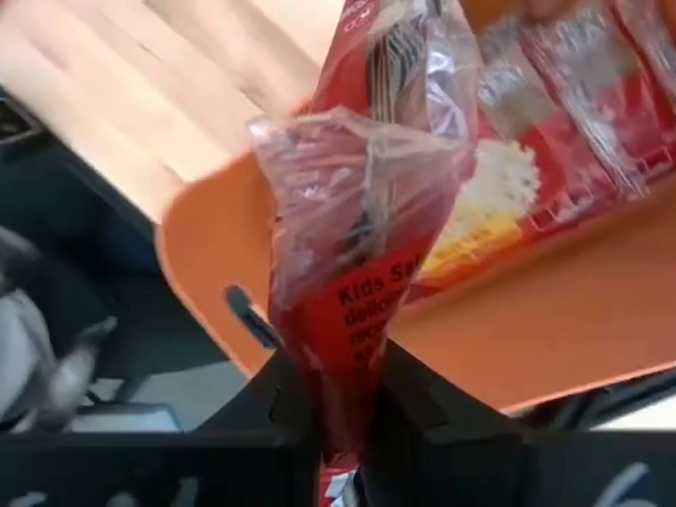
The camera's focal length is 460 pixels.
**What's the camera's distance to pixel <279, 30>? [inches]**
11.5 inches.

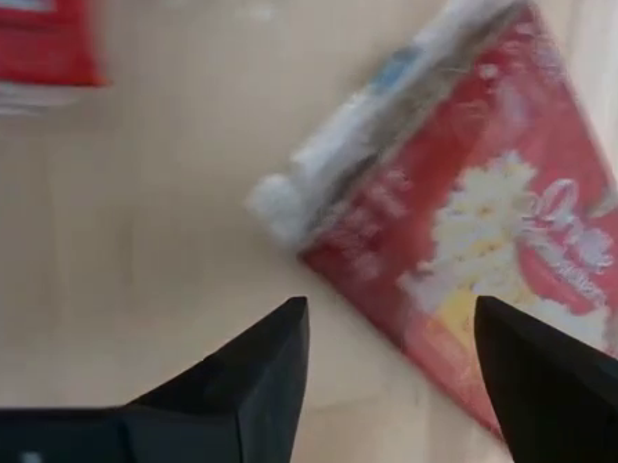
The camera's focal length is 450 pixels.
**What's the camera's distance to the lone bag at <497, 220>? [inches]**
5.4 inches.

